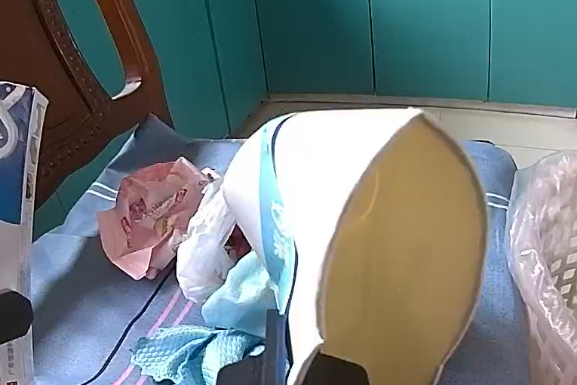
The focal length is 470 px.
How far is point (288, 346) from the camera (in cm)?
10.5
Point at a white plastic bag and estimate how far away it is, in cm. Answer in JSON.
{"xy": [205, 263], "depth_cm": 27.9}
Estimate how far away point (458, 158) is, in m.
0.125
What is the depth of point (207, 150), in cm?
53.9
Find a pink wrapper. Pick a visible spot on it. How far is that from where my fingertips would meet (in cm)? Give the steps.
Where the fingertips would meet: at (297, 334), depth ≈ 12.9 cm
Pink wrapper: at (158, 198), depth ≈ 37.1 cm
Forward = object depth − fingertip depth = 37.1 − 12.9 = 24.2 cm
Right of the fingertips ≈ -11.1 cm
Down from the fingertips ≈ -4.3 cm
Straight-line distance = √(forward² + right² + down²) = √(24.2² + (-11.1)² + (-4.3)²) = 27.0 cm
